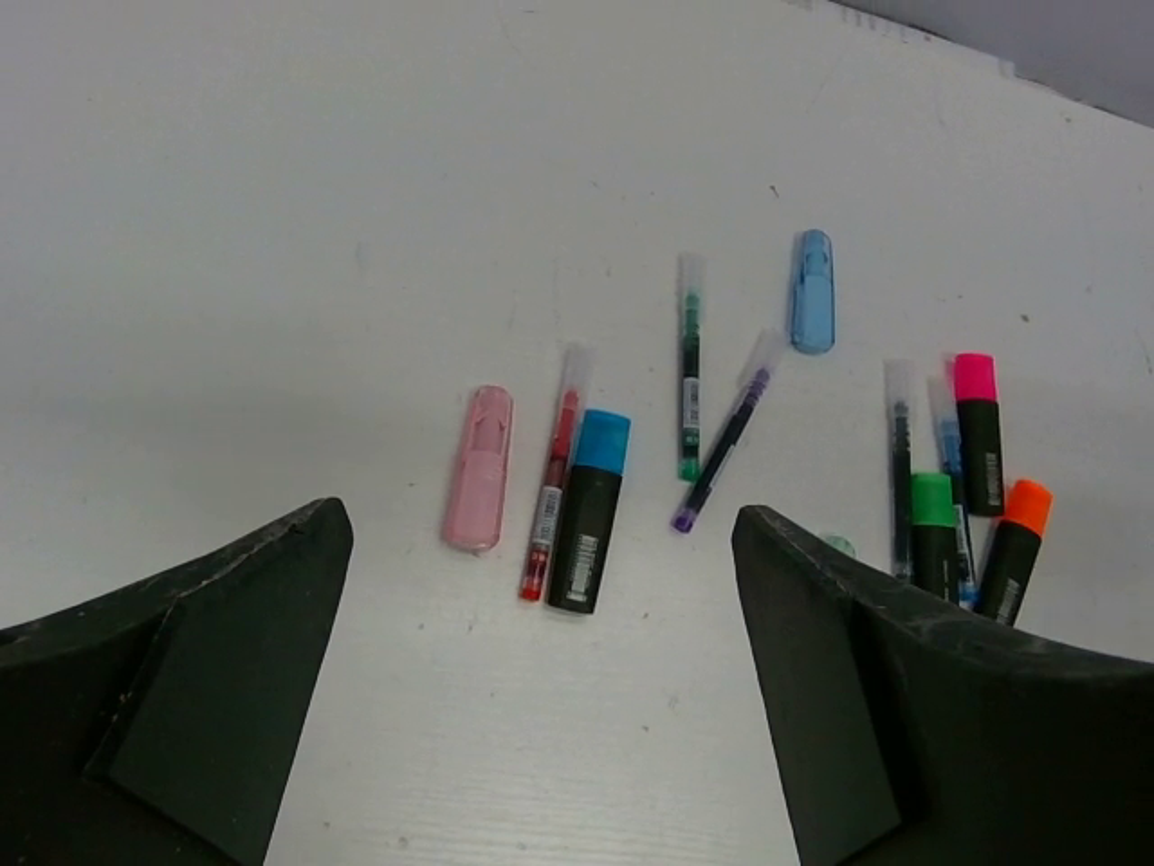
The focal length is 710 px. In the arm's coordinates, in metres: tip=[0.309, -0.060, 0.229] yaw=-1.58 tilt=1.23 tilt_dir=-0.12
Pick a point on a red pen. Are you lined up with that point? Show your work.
Red pen: at (570, 405)
Spot straight below the gripper: (428, 610)
Gap right in the image ≈ 0.067 m
Gap up in the image ≈ 0.109 m
Image right, in the arm's axes = (cos(yaw), sin(yaw)) = (cos(-1.58), sin(-1.58)) = (-0.009, -1.000)
Image up, in the arm's axes = (-sin(yaw), cos(yaw)) = (1.000, -0.009)
Move = gap right × image right + gap up × image up = 0.067 × (-0.009, -1.000) + 0.109 × (1.000, -0.009) = (0.108, -0.068) m
New position = tip + move = (0.309, -0.060) + (0.108, -0.068) = (0.417, -0.128) m
Distance to move = √(0.108² + (-0.068)²) = 0.128 m
Lined up (within 0.02 m)? 0.128 ≥ 0.02, so no
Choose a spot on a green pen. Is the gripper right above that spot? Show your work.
Green pen: at (691, 266)
Spot straight below the gripper: (428, 610)
Gap right in the image ≈ 0.145 m
Gap up in the image ≈ 0.208 m
Image right, in the arm's axes = (cos(yaw), sin(yaw)) = (cos(-1.58), sin(-1.58)) = (-0.009, -1.000)
Image up, in the arm's axes = (-sin(yaw), cos(yaw)) = (1.000, -0.009)
Move = gap right × image right + gap up × image up = 0.145 × (-0.009, -1.000) + 0.208 × (1.000, -0.009) = (0.207, -0.147) m
New position = tip + move = (0.309, -0.060) + (0.207, -0.147) = (0.516, -0.207) m
Distance to move = √(0.207² + (-0.147)²) = 0.254 m
Lined up (within 0.02 m)? 0.254 ≥ 0.02, so no
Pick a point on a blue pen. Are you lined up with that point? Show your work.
Blue pen: at (943, 410)
Spot straight below the gripper: (428, 610)
Gap right in the image ≈ 0.320 m
Gap up in the image ≈ 0.133 m
Image right, in the arm's axes = (cos(yaw), sin(yaw)) = (cos(-1.58), sin(-1.58)) = (-0.009, -1.000)
Image up, in the arm's axes = (-sin(yaw), cos(yaw)) = (1.000, -0.009)
Move = gap right × image right + gap up × image up = 0.320 × (-0.009, -1.000) + 0.133 × (1.000, -0.009) = (0.130, -0.321) m
New position = tip + move = (0.309, -0.060) + (0.130, -0.321) = (0.439, -0.381) m
Distance to move = √(0.130² + (-0.321)²) = 0.346 m
Lined up (within 0.02 m)? 0.346 ≥ 0.02, so no
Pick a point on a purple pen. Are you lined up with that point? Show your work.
Purple pen: at (767, 352)
Spot straight below the gripper: (428, 610)
Gap right in the image ≈ 0.193 m
Gap up in the image ≈ 0.158 m
Image right, in the arm's axes = (cos(yaw), sin(yaw)) = (cos(-1.58), sin(-1.58)) = (-0.009, -1.000)
Image up, in the arm's axes = (-sin(yaw), cos(yaw)) = (1.000, -0.009)
Move = gap right × image right + gap up × image up = 0.193 × (-0.009, -1.000) + 0.158 × (1.000, -0.009) = (0.156, -0.194) m
New position = tip + move = (0.309, -0.060) + (0.156, -0.194) = (0.465, -0.254) m
Distance to move = √(0.156² + (-0.194)²) = 0.249 m
Lined up (within 0.02 m)? 0.249 ≥ 0.02, so no
